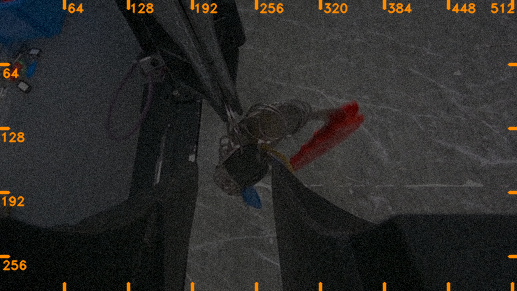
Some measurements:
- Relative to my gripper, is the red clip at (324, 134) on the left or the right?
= right
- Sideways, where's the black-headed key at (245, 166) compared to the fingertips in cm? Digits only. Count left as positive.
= -0.6
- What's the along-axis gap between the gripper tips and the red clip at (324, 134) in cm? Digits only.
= 3.9
